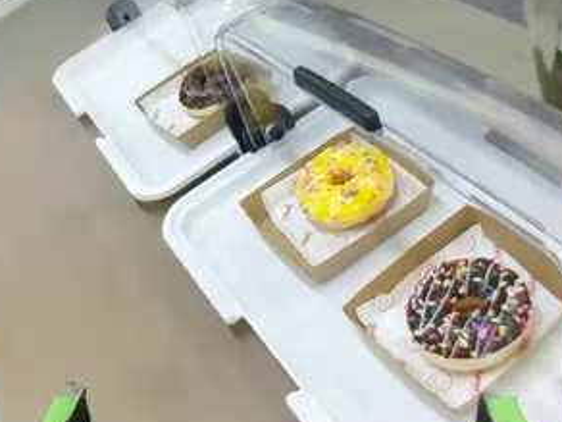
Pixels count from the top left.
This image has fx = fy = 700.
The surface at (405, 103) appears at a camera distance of 440 millimeters.
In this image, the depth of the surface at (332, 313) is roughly 577 millimeters.
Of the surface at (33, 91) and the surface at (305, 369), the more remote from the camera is the surface at (33, 91).
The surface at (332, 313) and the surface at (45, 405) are 286 millimeters apart.
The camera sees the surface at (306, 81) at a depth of 477 millimeters.
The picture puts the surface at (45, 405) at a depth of 618 millimeters.
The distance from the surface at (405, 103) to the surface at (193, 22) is 297 millimeters.
